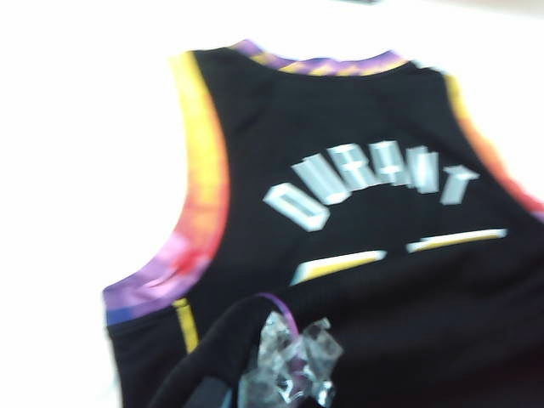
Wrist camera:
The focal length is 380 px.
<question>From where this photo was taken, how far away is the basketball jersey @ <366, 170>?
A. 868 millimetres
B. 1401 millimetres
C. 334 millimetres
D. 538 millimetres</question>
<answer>C</answer>
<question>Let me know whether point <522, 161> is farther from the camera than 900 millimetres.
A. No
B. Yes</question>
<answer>A</answer>
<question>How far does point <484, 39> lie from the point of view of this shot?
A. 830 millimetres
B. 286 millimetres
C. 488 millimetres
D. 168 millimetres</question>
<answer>C</answer>
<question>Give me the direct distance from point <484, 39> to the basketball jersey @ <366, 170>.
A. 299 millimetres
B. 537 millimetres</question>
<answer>A</answer>
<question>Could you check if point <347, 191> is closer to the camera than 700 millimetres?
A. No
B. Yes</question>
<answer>B</answer>
